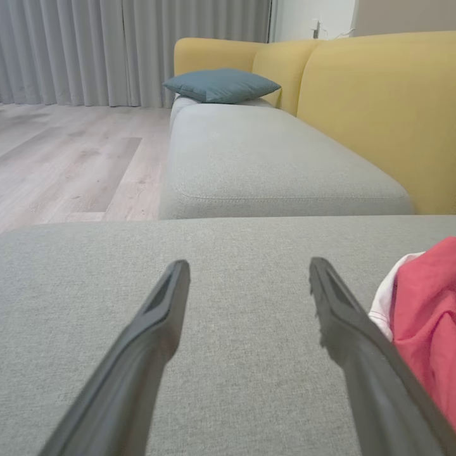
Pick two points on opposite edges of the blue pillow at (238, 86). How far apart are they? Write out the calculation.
Real size: about 64.9 cm
Edges: (164, 86), (280, 86)
Size in pixels = 280 - 164 = 116 px
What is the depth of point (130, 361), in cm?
6.8
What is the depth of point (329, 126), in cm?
119.4
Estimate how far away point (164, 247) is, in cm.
36.5
